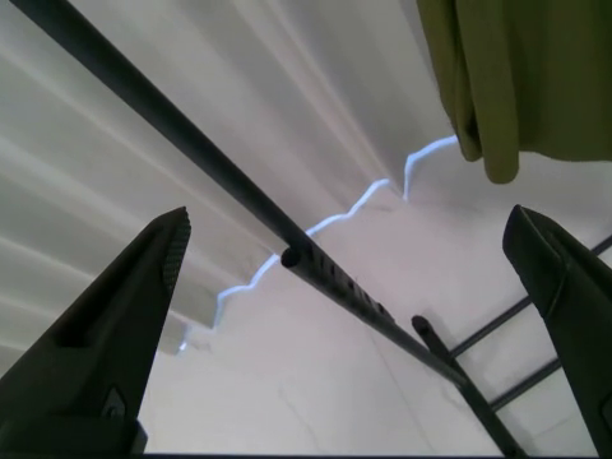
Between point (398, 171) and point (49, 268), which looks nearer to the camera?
point (49, 268)

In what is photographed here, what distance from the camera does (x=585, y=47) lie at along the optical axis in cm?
44.1

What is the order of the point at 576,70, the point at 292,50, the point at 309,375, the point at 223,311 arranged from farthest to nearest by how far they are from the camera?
the point at 223,311
the point at 309,375
the point at 292,50
the point at 576,70

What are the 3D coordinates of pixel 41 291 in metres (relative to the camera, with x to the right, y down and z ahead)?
(-0.713, 0.167, 1.115)

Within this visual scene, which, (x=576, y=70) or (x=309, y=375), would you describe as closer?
(x=576, y=70)

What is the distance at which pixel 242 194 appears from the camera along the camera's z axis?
35.3 centimetres

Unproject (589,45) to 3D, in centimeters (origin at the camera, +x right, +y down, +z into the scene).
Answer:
(30.7, -20.0, 43.7)

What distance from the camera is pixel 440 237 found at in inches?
46.60

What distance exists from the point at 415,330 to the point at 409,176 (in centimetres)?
51.1

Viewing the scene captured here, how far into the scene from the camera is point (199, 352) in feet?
4.707

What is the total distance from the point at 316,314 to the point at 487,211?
1.916ft

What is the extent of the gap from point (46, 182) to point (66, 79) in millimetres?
267

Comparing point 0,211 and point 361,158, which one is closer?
point 0,211

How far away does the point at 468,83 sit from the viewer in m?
0.536

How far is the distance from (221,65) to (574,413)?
1060mm

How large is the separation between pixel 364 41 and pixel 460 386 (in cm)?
84.0

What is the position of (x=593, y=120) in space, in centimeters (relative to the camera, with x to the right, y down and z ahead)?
(37.3, -14.2, 52.3)

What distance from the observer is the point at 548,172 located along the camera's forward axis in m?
1.106

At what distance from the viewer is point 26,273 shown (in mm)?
1065

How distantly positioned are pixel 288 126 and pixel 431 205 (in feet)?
1.622

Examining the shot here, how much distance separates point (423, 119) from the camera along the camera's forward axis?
123.7 centimetres

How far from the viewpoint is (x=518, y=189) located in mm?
1124

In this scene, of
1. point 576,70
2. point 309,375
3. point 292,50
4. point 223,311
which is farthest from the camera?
point 223,311
